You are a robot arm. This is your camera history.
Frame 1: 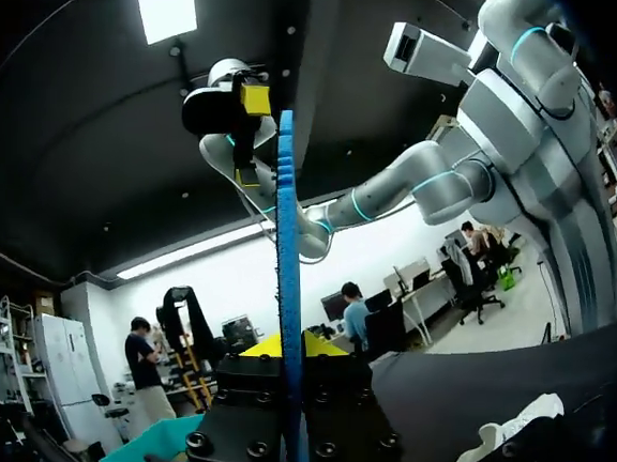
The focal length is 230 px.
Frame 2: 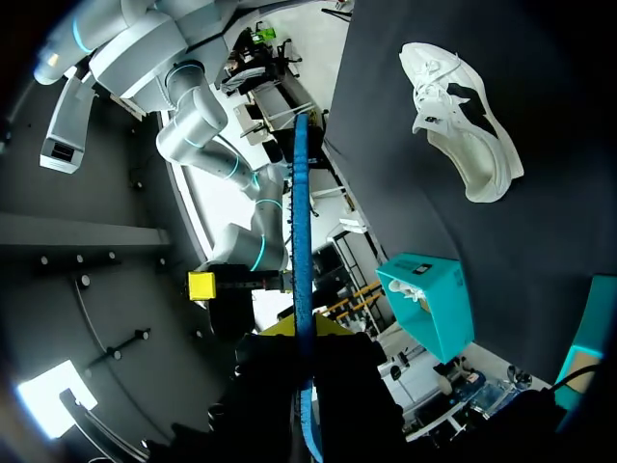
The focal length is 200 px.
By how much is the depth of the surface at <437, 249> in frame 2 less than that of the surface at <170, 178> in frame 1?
2.01m
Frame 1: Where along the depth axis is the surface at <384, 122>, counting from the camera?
around 3.40m
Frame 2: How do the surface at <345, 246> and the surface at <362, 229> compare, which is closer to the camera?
the surface at <362, 229>
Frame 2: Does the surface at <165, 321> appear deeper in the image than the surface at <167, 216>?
no
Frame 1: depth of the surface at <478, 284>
around 2.14m
